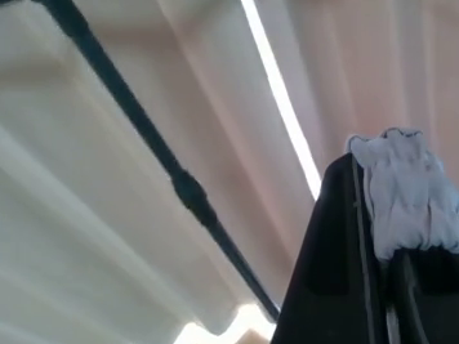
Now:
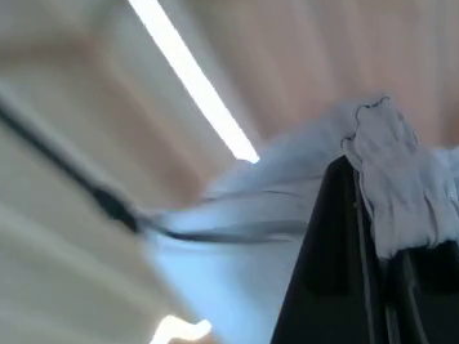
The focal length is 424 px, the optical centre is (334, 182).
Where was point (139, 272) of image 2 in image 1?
[178, 269]
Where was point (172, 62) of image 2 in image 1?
[260, 61]
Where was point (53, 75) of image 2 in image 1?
[146, 62]
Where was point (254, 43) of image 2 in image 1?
[335, 52]
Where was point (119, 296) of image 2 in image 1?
[153, 292]
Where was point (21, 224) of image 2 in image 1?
[83, 206]
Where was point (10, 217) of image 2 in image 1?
[75, 197]
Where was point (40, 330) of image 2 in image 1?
[71, 317]
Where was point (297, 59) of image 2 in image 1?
[374, 73]
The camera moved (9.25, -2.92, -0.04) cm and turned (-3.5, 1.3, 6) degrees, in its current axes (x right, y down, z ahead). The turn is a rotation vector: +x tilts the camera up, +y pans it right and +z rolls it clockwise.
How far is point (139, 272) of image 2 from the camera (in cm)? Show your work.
In image 1: (178, 269)
Lens distortion: small
Without the rotation = (178, 269) rotated by (3.5, -1.3, -6) degrees = (178, 259)
Disparity in x = 178 − 139 = 39 px
Pixels from centre = 178 − 334 = -156 px
Depth = (focal length × move right − pixels from centre × move ahead) ÷ disparity = (424 × 9.25 − (-156) × (-0.04)) ÷ 39 = (3922 − 6.24) ÷ 39 = 3915.76 ÷ 39 = 100.4 cm
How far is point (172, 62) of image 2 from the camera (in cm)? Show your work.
In image 1: (260, 61)
Lens distortion: small
Without the rotation = (260, 61) rotated by (3.5, -1.3, -6) degrees = (235, 41)
Disparity in x = 235 − 172 = 63 px
Pixels from centre = 235 − 334 = -99 px
Depth = (focal length × move right − pixels from centre × move ahead) ÷ disparity = (424 × 9.25 − (-99) × (-0.04)) ÷ 63 = (3922 − 3.96) ÷ 63 = 3918.04 ÷ 63 = 62.2 cm
